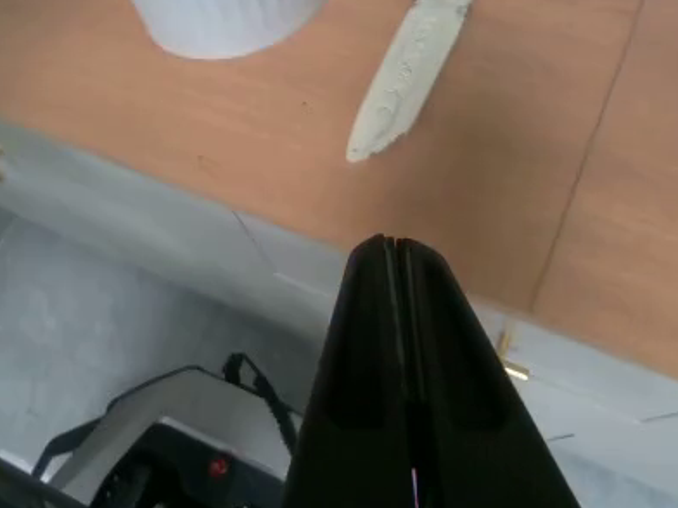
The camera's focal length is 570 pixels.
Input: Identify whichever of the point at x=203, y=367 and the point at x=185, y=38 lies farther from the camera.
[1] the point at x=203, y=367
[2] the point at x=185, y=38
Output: 1
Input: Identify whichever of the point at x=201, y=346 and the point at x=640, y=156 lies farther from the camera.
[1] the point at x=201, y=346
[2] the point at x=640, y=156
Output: 1
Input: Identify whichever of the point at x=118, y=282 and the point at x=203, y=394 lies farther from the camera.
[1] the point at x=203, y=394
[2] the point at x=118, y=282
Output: 2
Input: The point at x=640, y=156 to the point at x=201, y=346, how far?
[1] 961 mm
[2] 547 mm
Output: 1
